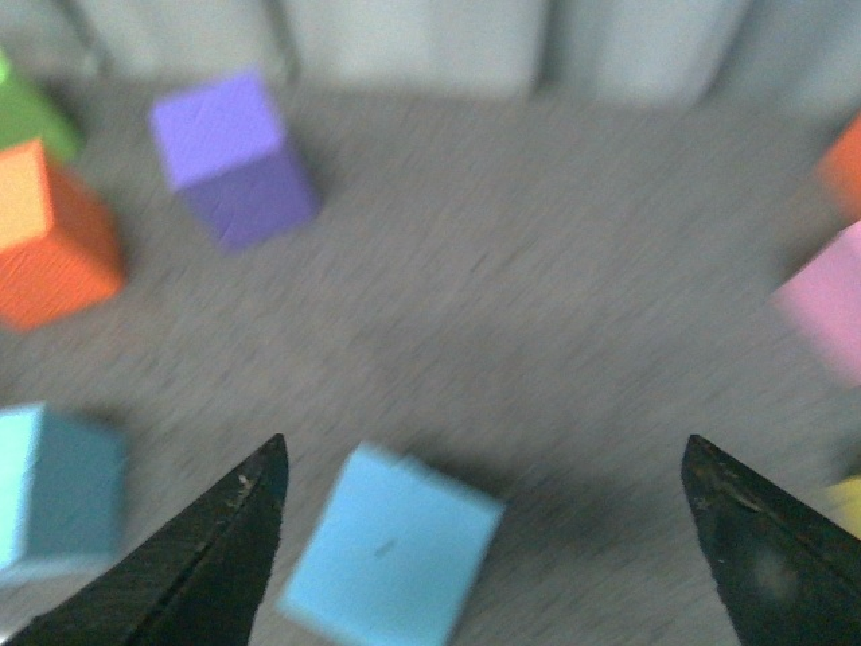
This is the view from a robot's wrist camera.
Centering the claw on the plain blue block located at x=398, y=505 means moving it 2.1cm left and 9.3cm down.
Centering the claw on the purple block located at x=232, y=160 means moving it 11.2cm left and 0.7cm up.
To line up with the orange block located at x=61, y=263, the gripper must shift left.
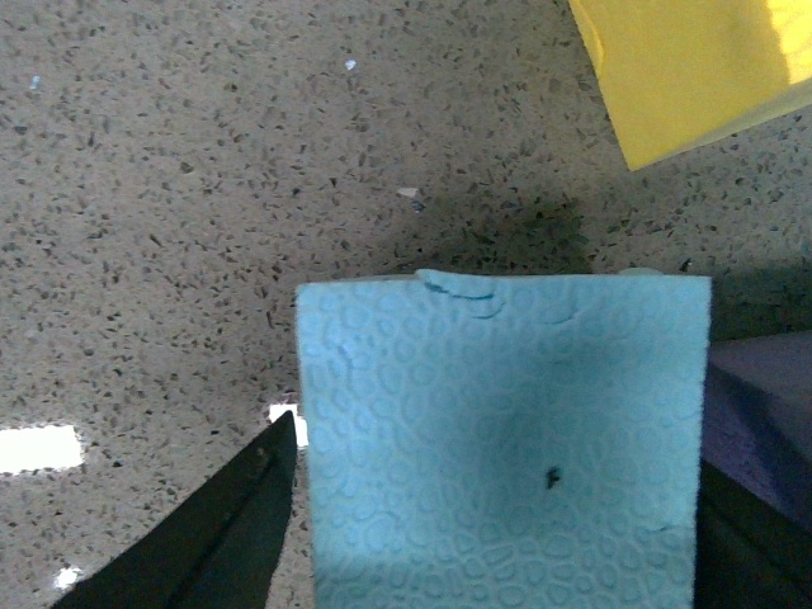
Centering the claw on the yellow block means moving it 3.9cm right and 6.3cm up.
